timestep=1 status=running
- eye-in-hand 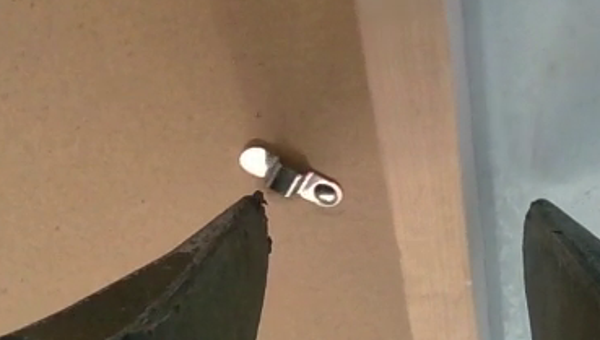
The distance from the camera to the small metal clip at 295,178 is seventeen centimetres.
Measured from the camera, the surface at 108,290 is ten centimetres away.
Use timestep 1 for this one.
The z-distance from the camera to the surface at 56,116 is eighteen centimetres.
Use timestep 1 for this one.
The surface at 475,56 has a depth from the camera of fourteen centimetres.
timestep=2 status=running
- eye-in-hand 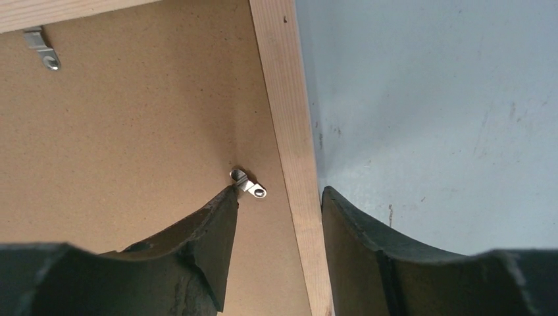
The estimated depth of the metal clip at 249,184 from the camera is sixteen centimetres.
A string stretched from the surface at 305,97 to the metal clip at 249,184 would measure six centimetres.
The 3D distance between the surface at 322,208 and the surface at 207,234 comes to seven centimetres.
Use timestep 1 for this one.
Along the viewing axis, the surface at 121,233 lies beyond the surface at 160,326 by eleven centimetres.
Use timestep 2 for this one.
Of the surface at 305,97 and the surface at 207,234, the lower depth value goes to the surface at 207,234.
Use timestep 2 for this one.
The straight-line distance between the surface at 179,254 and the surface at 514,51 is fifteen centimetres.
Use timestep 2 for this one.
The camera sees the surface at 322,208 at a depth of fourteen centimetres.
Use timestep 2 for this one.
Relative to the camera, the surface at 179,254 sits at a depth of six centimetres.
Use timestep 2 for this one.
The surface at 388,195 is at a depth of sixteen centimetres.
